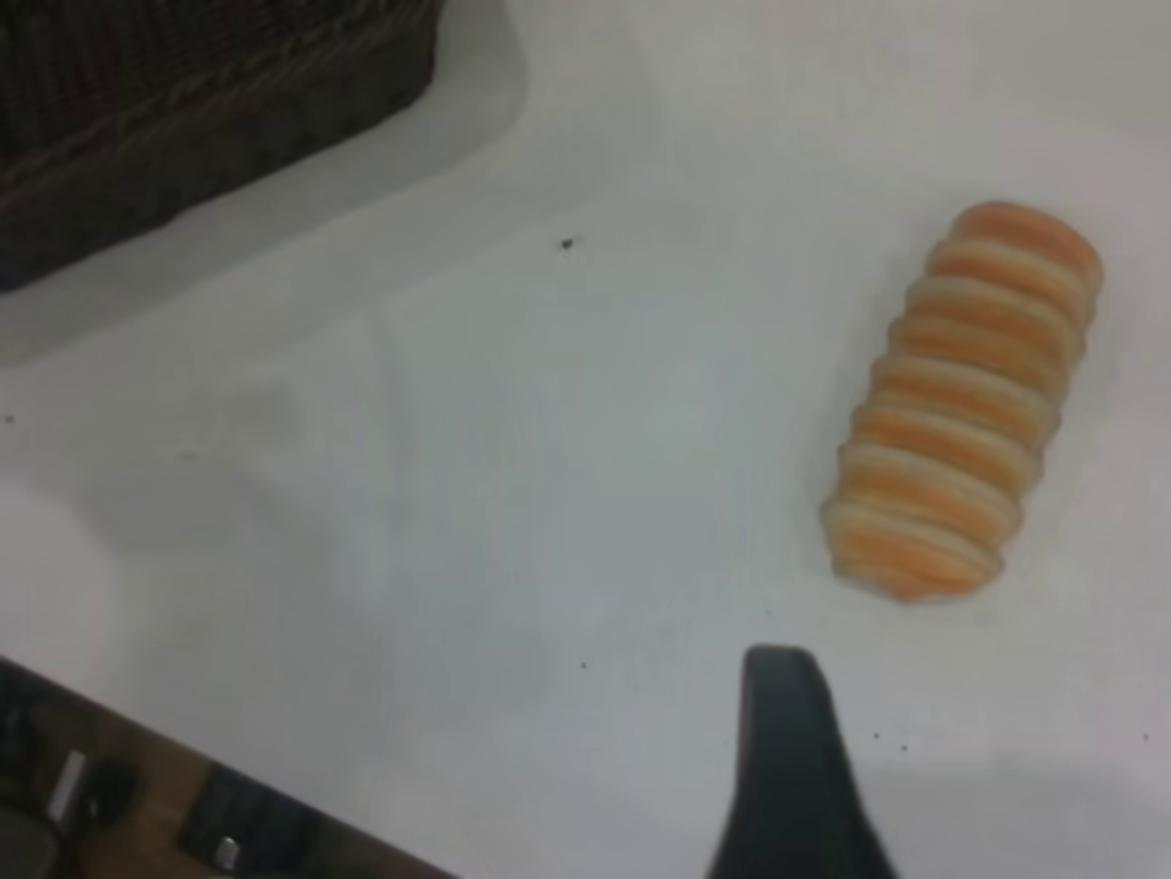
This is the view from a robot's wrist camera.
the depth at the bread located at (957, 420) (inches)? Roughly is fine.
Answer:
15 in.
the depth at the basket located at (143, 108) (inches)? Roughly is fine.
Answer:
17 in.
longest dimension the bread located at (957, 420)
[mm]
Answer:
145 mm.
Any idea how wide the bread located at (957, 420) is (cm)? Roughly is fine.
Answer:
6 cm.
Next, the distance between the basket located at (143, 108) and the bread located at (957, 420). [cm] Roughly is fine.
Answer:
32 cm.
